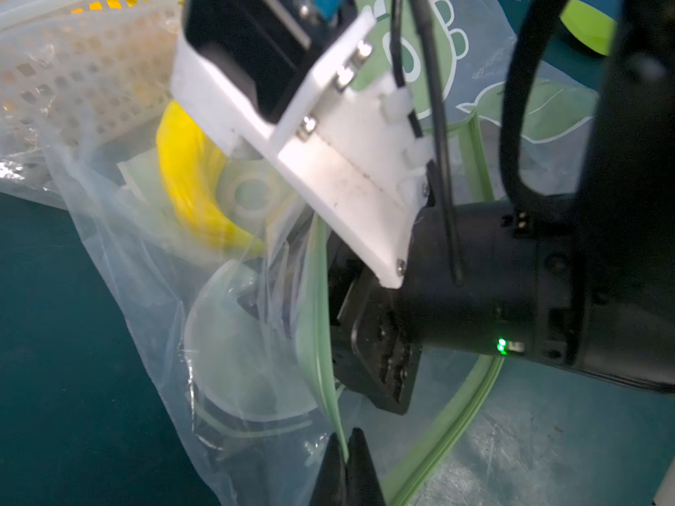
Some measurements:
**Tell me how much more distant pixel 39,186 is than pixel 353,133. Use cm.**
12.6 centimetres.

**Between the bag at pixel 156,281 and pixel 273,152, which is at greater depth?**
The bag at pixel 156,281.

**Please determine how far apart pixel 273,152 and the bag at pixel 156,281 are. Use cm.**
16.4 centimetres.

